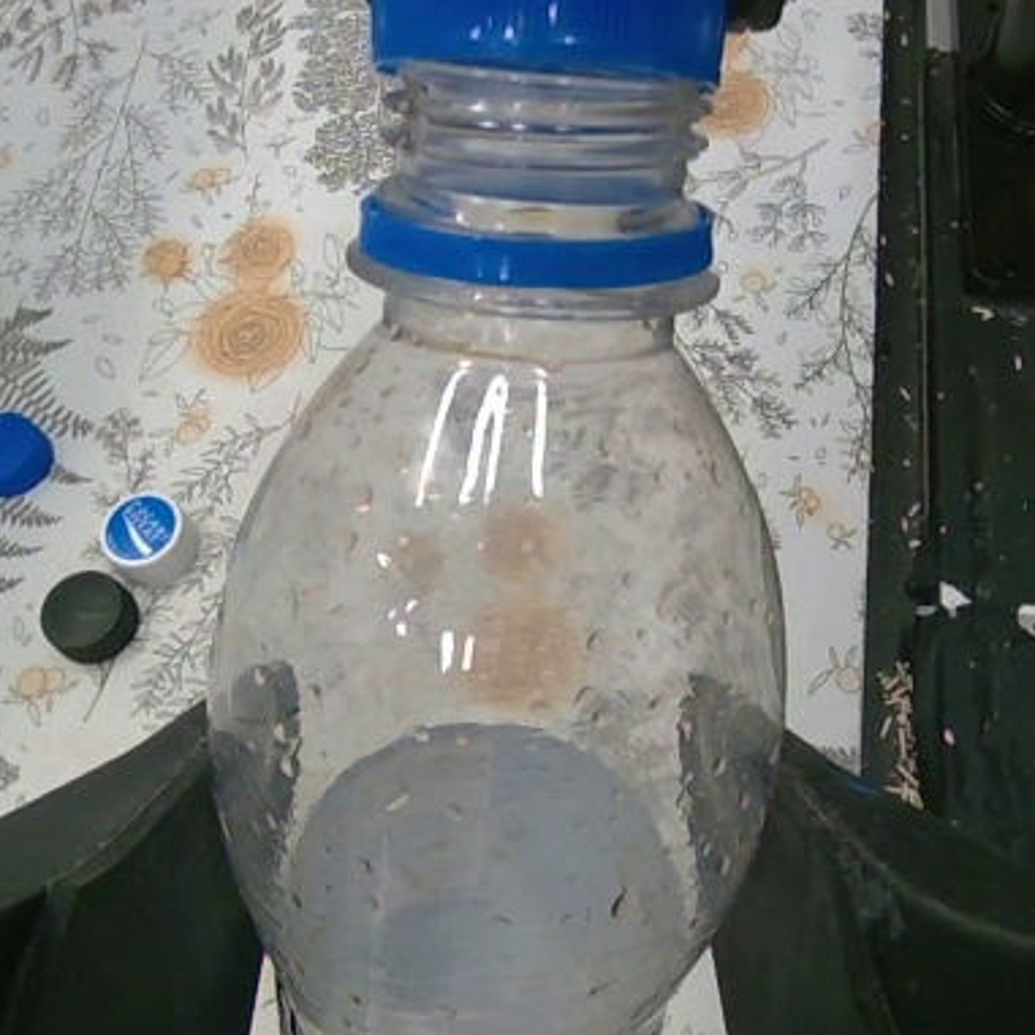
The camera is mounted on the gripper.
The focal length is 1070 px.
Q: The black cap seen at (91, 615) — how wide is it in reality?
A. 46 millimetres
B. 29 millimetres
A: B
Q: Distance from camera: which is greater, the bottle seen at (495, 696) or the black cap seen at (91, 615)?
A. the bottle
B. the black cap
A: B
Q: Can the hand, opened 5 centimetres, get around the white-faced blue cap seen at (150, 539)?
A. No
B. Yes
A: B
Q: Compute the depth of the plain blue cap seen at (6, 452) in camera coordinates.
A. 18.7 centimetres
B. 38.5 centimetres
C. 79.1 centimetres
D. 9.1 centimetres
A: B
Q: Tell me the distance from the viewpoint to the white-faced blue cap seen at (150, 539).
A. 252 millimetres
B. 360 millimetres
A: B
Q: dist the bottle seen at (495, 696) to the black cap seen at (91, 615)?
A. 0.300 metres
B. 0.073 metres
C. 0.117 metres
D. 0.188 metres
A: A
